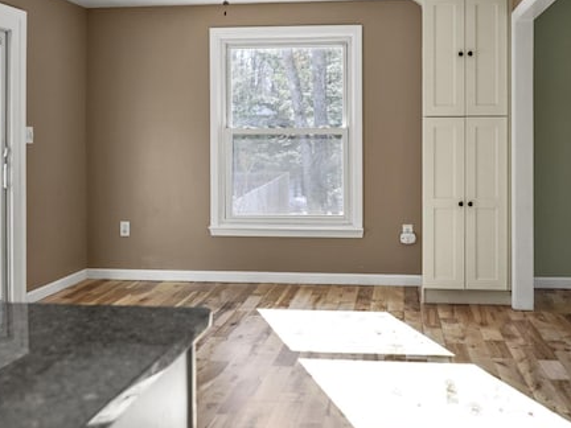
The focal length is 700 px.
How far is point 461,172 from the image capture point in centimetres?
510

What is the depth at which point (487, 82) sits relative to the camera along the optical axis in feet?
16.4

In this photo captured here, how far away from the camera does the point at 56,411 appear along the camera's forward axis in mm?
778

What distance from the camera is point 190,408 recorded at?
1.25m

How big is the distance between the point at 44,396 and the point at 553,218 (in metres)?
5.35

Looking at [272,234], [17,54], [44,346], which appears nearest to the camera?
[44,346]

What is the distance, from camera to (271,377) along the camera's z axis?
352 centimetres

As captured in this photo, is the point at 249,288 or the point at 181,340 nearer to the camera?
the point at 181,340

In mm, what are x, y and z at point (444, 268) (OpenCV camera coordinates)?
(1185, 408, 5168)

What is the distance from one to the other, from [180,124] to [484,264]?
2765 millimetres

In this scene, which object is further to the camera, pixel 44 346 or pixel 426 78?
pixel 426 78

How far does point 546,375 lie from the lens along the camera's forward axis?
3.47 meters

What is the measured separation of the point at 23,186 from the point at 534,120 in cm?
396

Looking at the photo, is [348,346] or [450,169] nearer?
[348,346]

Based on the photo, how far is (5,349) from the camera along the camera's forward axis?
104 cm

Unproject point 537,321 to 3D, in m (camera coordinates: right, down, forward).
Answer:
(1.67, 0.71, 4.58)

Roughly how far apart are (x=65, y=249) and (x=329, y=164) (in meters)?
2.27

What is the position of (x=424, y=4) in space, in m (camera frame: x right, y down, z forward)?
(1.03, -1.54, 5.07)

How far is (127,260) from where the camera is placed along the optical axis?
6.16m

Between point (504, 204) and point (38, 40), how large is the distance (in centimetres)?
367

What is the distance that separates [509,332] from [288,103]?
2.66m

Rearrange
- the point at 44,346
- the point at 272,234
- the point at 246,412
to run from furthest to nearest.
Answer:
the point at 272,234 > the point at 246,412 > the point at 44,346

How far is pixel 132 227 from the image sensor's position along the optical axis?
613 centimetres
